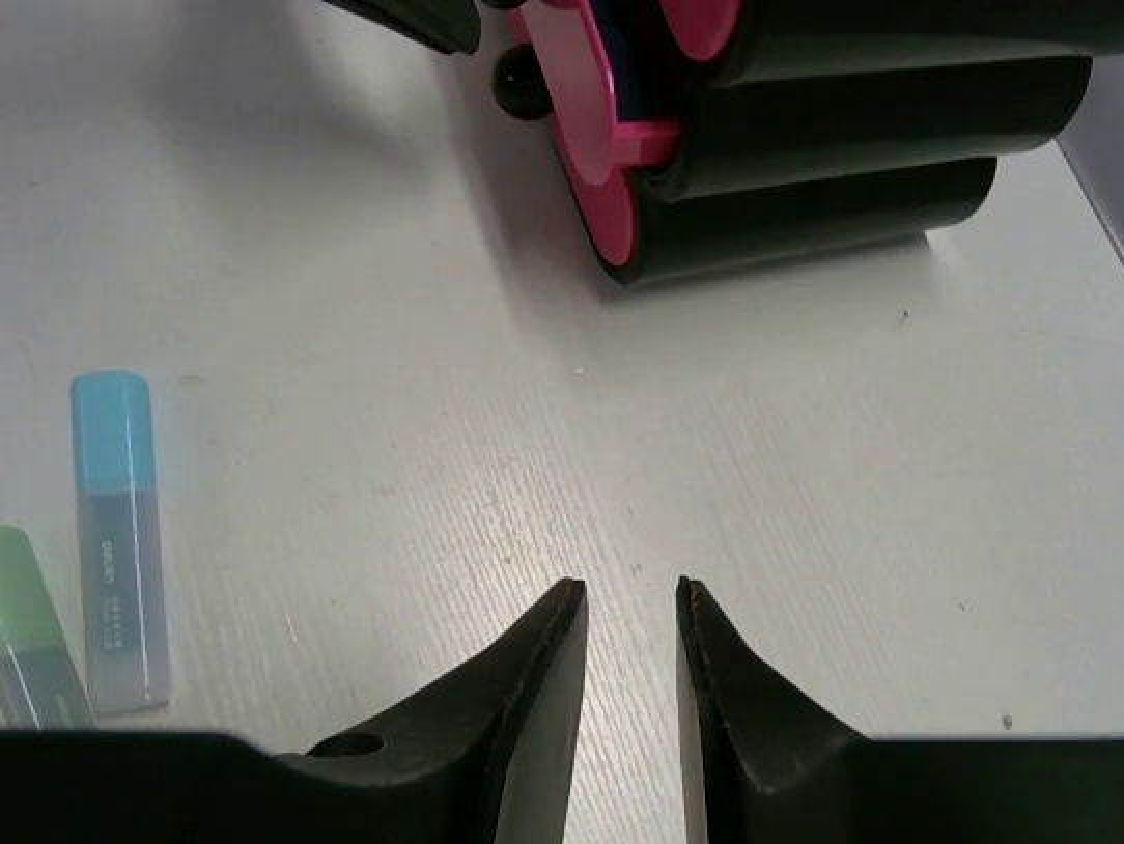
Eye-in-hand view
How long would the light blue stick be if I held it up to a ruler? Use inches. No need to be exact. About 5 in
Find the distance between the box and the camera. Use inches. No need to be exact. About 12 in
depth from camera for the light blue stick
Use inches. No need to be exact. About 11 in
